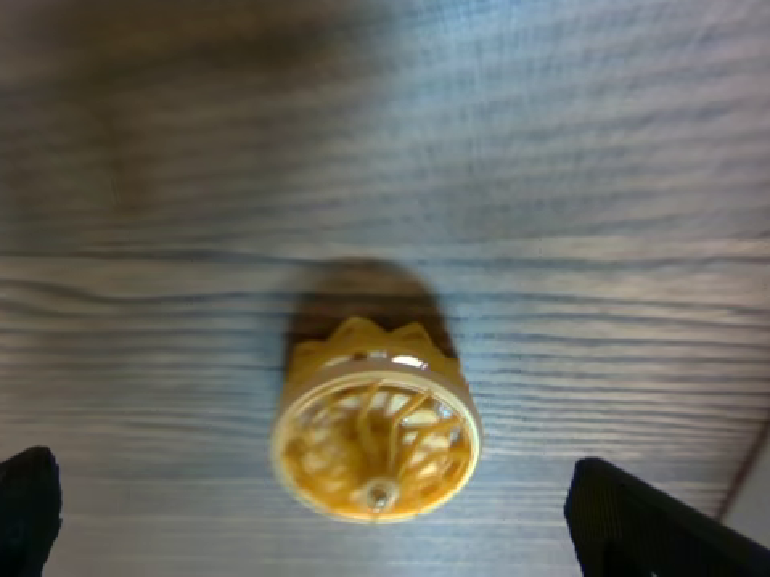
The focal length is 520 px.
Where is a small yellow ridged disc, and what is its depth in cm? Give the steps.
Pixel: (376, 434)
Opposite edges: (280, 413), (479, 431)
Apparent size = √((479 - 280)² + (431 - 413)²) = 200 px
True size ≈ 4.7 cm
Depth = focal length · true size / apparent size = 520 · 4.7 / 200 = 12.2 cm
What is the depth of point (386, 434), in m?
0.123
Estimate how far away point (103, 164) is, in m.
0.119
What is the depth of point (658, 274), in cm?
12.7
